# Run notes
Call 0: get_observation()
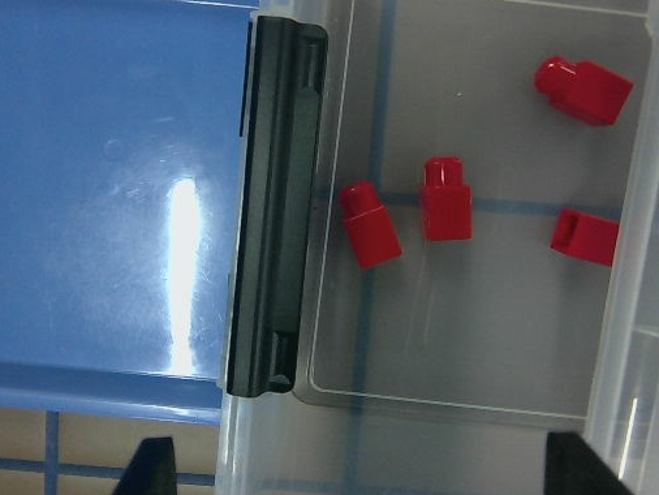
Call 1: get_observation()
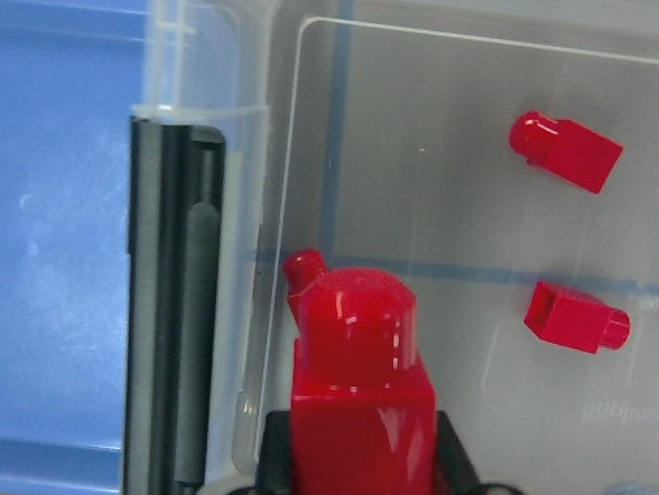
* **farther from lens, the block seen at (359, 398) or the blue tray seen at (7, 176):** blue tray
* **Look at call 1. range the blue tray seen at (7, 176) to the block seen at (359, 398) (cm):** 34.7
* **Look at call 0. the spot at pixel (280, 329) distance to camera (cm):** 29.2
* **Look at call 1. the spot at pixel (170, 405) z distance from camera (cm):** 23.5
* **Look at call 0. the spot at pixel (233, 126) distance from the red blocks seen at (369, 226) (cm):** 12.6
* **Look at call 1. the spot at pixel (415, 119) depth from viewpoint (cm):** 37.9
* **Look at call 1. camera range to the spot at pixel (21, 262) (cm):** 39.6
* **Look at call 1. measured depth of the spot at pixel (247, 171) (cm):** 38.5
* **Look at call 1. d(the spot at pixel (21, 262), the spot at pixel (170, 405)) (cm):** 22.2
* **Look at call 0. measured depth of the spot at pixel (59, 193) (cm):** 44.5
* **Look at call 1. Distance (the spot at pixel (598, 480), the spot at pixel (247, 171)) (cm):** 32.6
